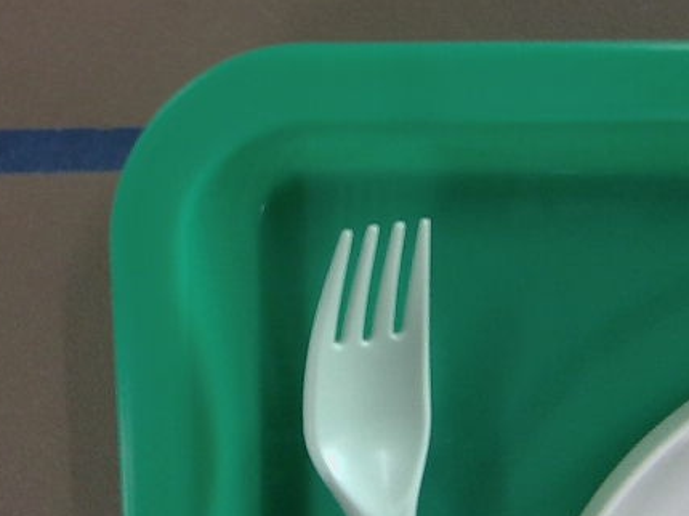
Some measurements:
Question: What distance separates the spot at pixel (x=527, y=217) from the camera? A rough figure will do. Write numbers in words.
Answer: seventeen centimetres

Question: What distance separates the spot at pixel (x=603, y=327) from the camera? A rough figure will do. Write numbers in words.
Answer: seventeen centimetres

Question: What distance separates the spot at pixel (x=372, y=66) from the camera? A rough figure will do. Write numbers in words.
Answer: fourteen centimetres

Question: What distance separates the spot at pixel (x=58, y=390) from the camera? A rough figure will do. Write numbers in words.
Answer: seventeen centimetres

Question: What distance separates the spot at pixel (x=93, y=229) from the camera? A rough figure will do. Write numbers in words.
Answer: seventeen centimetres

Question: What distance separates the spot at pixel (x=180, y=423) from the camera? A rough figure will do. Write numbers in words.
Answer: fifteen centimetres

Question: What's the as-the-crow-flies distance from the spot at pixel (x=527, y=217) to the spot at pixel (x=93, y=229)? A rough figure will do. Write numbers in words.
Answer: ten centimetres

